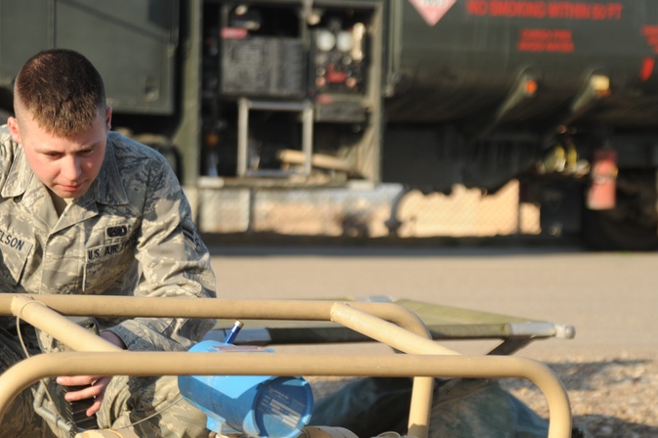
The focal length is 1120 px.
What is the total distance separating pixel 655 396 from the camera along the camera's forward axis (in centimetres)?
468

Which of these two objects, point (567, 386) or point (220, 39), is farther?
point (220, 39)

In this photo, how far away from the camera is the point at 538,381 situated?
5.69ft

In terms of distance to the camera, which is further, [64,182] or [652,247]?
[652,247]

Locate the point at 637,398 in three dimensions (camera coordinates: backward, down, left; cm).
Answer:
(-464, 74, -127)

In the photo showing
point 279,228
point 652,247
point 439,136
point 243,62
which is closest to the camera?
point 243,62

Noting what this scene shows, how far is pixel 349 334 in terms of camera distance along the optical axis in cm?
339

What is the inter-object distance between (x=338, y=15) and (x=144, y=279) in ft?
24.9

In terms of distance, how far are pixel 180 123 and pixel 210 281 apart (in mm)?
6687

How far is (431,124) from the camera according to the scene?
11.4 m

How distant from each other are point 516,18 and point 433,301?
4.20 meters

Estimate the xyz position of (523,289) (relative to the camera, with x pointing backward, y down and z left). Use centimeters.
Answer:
(-833, 52, -144)

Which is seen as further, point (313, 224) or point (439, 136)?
point (313, 224)

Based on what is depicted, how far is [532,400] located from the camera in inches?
182

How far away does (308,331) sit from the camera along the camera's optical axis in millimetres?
3367

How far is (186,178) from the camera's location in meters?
9.36

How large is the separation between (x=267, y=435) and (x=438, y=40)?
8819mm

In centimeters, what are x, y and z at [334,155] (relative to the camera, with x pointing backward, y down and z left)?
(-1033, -58, -5)

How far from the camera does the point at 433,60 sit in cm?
1029

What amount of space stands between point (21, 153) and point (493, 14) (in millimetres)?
7986

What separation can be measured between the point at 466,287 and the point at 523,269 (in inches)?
80.4

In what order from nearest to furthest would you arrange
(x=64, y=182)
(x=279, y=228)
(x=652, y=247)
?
(x=64, y=182) < (x=652, y=247) < (x=279, y=228)

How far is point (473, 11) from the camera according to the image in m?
10.3
